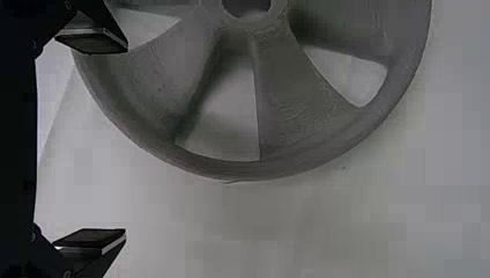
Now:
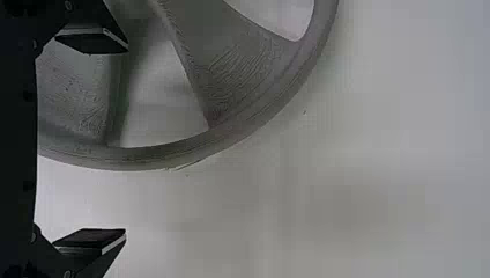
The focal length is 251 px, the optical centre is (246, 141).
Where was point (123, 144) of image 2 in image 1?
[183, 144]
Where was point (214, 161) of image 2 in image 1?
[252, 184]
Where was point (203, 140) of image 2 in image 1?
[254, 169]
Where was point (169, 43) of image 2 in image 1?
[250, 72]
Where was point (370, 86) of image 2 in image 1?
[412, 165]
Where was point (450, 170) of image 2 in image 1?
[466, 269]
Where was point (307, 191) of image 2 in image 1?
[324, 239]
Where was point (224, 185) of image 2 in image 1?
[254, 208]
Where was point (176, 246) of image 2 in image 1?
[197, 244]
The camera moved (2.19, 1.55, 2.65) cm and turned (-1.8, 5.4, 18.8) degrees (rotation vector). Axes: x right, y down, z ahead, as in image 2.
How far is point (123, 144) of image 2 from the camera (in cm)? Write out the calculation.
Same point in image 1: (183, 144)
Lens distortion: small
Corrected for the turn = (183, 144) rotated by (1.8, -5.4, -18.8) degrees = (161, 161)
Parallax in x = 161 − 123 = 38 px
Pixels from centre = 161 − 246 = -85 px
Depth = (focal length × move right − pixels from centre × move ahead) ÷ parallax = (251 × 2.19 − (-85) × 2.65) ÷ 38 = (549.69 − (-225.25)) ÷ 38 = 774.94 ÷ 38 = 20.4 cm
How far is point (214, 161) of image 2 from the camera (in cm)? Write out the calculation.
Same point in image 1: (252, 184)
Lens distortion: small
Corrected for the turn = (252, 184) rotated by (1.8, -5.4, -18.8) degrees = (241, 176)
Parallax in x = 241 − 214 = 27 px
Pixels from centre = 241 − 246 = -5 px
Depth = (focal length × move right − pixels from centre × move ahead) ÷ parallax = (251 × 2.19 − (-5) × 2.65) ÷ 27 = (549.69 − (-13.25)) ÷ 27 = 562.94 ÷ 27 = 20.8 cm
